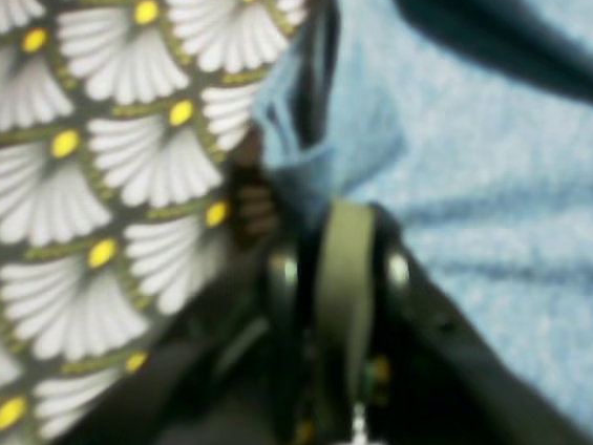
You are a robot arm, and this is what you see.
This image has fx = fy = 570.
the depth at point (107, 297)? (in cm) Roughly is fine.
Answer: 13 centimeters
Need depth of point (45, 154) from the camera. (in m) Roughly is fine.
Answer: 0.14 meters
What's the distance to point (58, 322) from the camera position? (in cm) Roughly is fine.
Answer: 13 centimeters
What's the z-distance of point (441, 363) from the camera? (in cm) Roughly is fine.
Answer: 8 centimeters
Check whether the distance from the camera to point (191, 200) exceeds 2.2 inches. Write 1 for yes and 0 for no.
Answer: 1
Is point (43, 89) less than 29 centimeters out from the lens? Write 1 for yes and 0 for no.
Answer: 1
